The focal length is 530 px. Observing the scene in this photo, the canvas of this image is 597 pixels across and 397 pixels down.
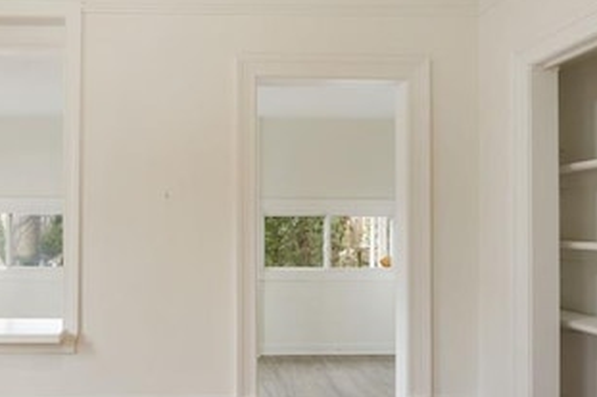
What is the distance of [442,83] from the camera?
3.33m

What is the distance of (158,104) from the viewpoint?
9.75 feet

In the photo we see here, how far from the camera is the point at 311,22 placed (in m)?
3.18

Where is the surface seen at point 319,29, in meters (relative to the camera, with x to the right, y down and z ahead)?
(0.09, -0.97, 3.18)

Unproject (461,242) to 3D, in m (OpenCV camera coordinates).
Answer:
(0.91, 0.26, 3.32)

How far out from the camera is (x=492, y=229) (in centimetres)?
321

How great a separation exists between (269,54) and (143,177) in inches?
40.0

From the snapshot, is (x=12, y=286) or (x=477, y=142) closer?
(x=477, y=142)

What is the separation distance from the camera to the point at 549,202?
2927 millimetres

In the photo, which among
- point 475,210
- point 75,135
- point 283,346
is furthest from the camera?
point 283,346

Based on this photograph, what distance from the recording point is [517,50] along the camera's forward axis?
3.02 metres

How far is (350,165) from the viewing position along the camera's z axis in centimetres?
624

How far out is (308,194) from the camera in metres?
6.12

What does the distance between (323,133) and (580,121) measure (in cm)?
317

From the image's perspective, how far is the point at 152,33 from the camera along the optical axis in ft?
9.76

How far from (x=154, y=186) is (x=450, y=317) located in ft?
6.14

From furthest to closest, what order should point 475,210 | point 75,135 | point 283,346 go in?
point 283,346 → point 475,210 → point 75,135

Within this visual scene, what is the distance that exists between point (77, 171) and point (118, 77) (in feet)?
1.92

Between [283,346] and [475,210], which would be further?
[283,346]

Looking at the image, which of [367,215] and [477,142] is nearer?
[477,142]

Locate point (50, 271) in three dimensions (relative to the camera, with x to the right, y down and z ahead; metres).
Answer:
(-3.05, 0.90, 6.11)

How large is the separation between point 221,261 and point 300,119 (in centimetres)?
337

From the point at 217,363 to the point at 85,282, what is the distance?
0.88 metres
